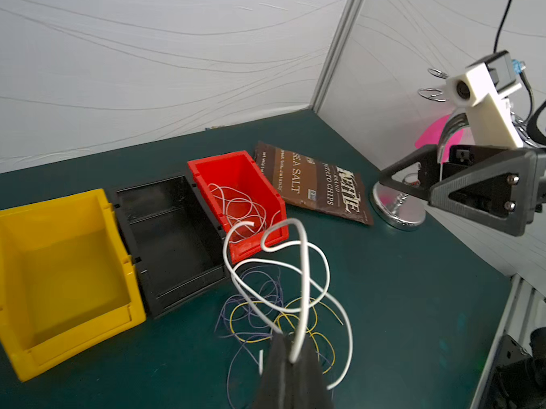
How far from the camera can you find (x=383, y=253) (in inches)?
22.44

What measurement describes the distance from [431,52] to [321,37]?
0.29 meters

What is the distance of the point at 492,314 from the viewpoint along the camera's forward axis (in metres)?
0.54

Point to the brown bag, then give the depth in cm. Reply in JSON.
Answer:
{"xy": [320, 183], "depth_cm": 61.9}

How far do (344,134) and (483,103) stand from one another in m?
0.67

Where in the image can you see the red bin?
(257, 248)

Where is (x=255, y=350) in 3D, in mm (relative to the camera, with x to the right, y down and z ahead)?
(-24, 192, 393)

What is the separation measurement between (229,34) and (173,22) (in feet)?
0.40

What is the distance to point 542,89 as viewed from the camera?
0.50 meters

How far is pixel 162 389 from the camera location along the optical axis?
0.34m

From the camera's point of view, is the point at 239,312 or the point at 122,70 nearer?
the point at 239,312

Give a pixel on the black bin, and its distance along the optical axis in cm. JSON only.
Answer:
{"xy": [177, 296], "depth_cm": 37.8}

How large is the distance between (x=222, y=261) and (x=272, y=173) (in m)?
0.25

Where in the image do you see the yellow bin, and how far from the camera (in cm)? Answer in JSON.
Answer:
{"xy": [6, 280], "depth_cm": 31.3}

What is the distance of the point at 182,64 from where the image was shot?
562 millimetres

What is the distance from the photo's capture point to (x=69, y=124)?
50.5 centimetres

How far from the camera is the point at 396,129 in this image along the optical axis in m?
0.75

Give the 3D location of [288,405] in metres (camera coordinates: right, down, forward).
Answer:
(0.004, 0.045, 0.067)

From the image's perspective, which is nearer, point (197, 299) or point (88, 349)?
point (88, 349)

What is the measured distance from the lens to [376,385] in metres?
0.40

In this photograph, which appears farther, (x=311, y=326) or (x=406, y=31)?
(x=406, y=31)
